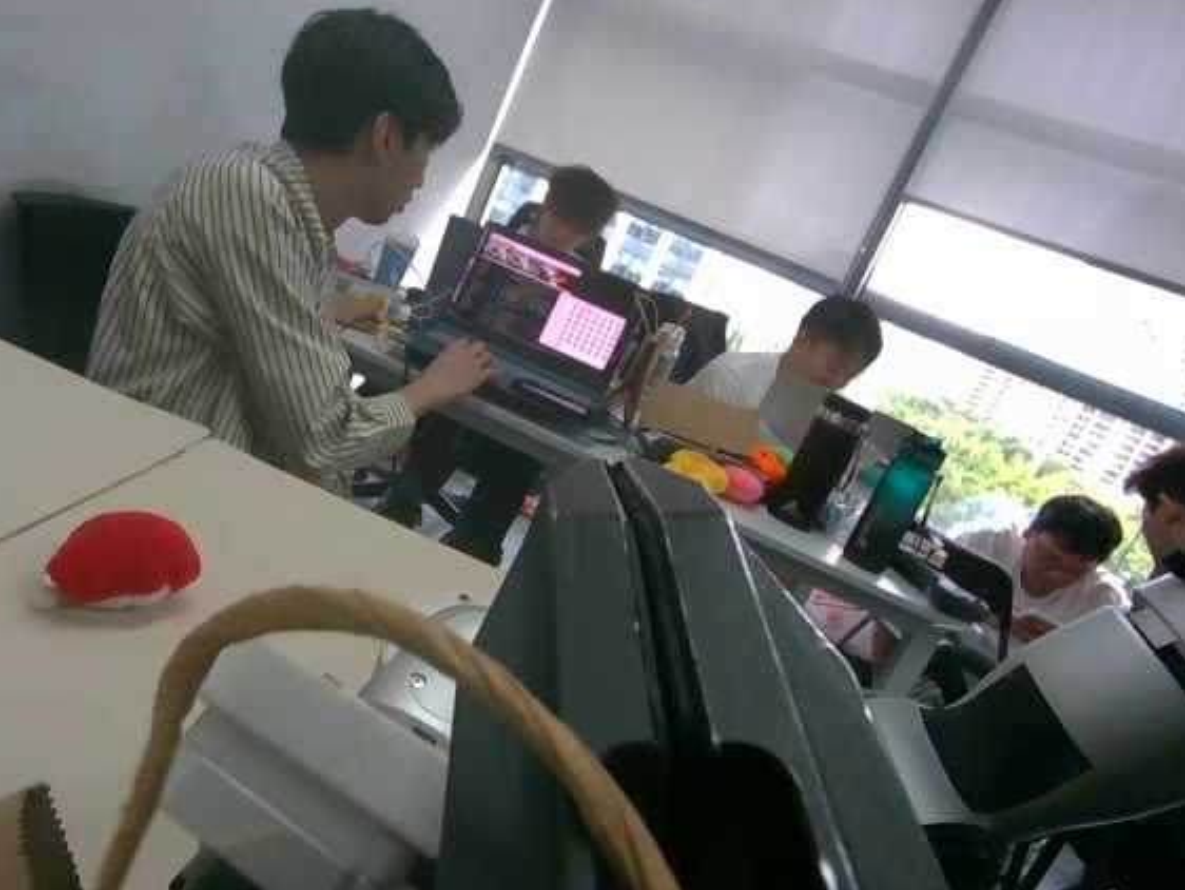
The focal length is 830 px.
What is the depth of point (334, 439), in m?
0.956
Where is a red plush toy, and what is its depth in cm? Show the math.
Location: (127, 557)
Endpoints: (114, 513), (114, 608)
Size in the image = 608 - 513 = 95 px
Physical size ≈ 5.1 cm
Distance from the camera = focal length × physical size / size in the image = 830 × 5.1 / 95 = 44.6 cm
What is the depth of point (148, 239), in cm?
91.4
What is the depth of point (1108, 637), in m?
0.295
